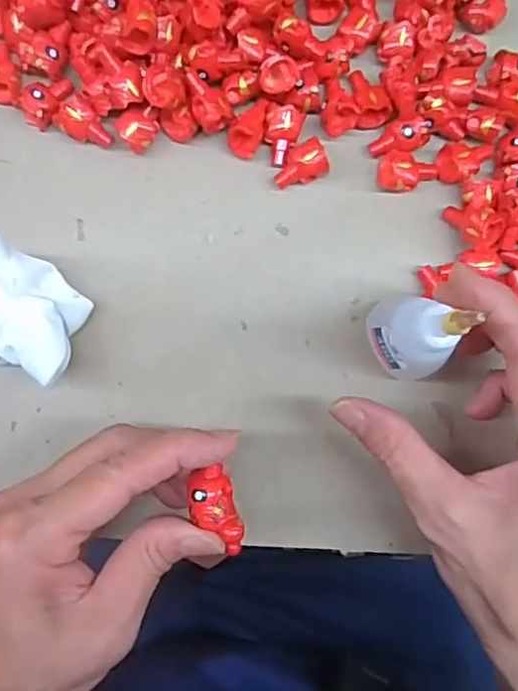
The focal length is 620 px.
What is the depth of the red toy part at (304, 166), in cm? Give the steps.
Endpoints: (273, 179), (326, 153)
Physical size ≈ 2.7 cm
Size in the image = √((326 − 273)² + (179 − 153)²) = 59 px
Depth = focal length × physical size / size in the image = 620 × 2.7 / 59 = 28.4 cm
